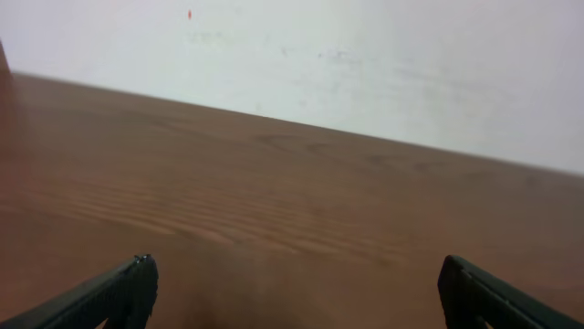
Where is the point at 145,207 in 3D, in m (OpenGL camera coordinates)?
(-0.169, -0.048, -0.335)

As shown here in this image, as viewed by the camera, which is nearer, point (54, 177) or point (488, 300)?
point (488, 300)

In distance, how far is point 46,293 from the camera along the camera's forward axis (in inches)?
9.26

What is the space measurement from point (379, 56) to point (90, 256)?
0.531 meters

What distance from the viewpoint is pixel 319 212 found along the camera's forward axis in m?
0.387

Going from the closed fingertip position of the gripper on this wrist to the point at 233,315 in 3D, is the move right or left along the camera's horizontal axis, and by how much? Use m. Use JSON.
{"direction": "left", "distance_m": 0.051}

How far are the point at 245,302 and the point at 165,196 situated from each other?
16.9 cm

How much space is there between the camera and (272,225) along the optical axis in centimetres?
35.0

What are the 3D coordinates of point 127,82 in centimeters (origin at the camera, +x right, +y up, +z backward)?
(-33.4, 16.4, -58.6)

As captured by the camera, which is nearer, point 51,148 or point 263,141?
point 51,148

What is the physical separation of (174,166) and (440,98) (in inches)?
20.14

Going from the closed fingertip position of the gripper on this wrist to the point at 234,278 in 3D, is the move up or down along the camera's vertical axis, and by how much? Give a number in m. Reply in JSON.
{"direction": "down", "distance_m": 0.073}

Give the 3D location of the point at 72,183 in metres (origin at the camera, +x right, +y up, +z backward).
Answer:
(-0.262, -0.021, -0.345)

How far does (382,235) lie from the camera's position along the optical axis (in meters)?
0.371

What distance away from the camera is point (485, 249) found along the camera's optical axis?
38.7 cm

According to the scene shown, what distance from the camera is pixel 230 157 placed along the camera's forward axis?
0.460 m

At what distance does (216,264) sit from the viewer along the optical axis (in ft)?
0.948

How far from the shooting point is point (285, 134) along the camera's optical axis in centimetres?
56.2

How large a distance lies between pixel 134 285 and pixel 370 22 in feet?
1.830

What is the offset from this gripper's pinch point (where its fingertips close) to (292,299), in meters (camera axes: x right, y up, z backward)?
(-0.001, -0.090, -0.178)

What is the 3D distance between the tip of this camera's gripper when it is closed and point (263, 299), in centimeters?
19.5

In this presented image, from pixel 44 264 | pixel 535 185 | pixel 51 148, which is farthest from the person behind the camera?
pixel 535 185

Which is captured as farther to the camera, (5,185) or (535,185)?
(535,185)

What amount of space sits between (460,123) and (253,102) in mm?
434

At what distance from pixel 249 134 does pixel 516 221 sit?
1.496 ft

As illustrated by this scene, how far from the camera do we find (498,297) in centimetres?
6.8

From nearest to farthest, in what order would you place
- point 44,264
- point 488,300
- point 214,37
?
point 488,300 → point 44,264 → point 214,37
